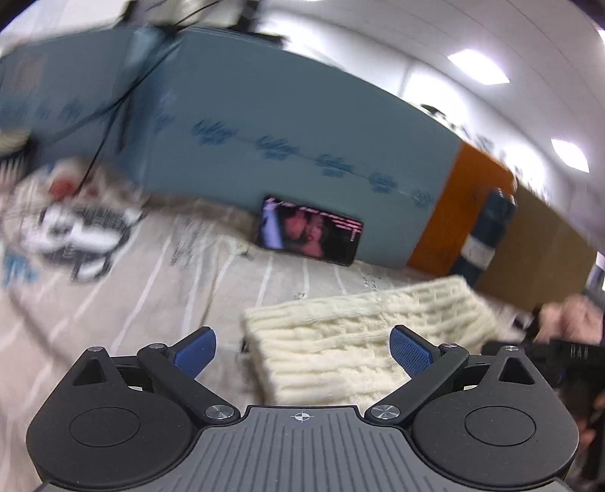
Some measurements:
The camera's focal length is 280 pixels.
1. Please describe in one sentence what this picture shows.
A two-fingered gripper faces a folded piece of cream-coloured fabric on a cloth-covered surface, with a lit phone-like screen and a long upright panel behind it.
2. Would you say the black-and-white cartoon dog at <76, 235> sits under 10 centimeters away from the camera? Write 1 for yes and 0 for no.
0
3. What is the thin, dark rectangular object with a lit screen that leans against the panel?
A smartphone
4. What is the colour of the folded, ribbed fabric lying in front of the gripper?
Cream
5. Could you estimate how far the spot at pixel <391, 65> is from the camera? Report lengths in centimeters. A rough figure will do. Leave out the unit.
309
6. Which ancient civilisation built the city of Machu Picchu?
Machu Picchu was built by the Inca civilisation.
